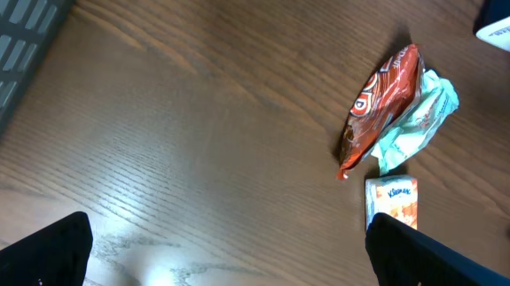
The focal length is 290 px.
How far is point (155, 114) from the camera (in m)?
0.31
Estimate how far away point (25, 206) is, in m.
0.30
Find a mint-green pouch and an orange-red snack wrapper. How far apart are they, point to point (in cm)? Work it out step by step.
Mint-green pouch: pixel (408, 135), depth ≈ 30.1 cm
Orange-red snack wrapper: pixel (390, 94), depth ≈ 31.1 cm
Gap across the image ≈ 4.6 cm
Depth gap = 31.1 - 30.1 = 1.0 cm
Total distance = √(gap across the image² + depth gap²) = √(4.6² + 1.0²) = 4.7 cm
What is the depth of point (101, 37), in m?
0.30
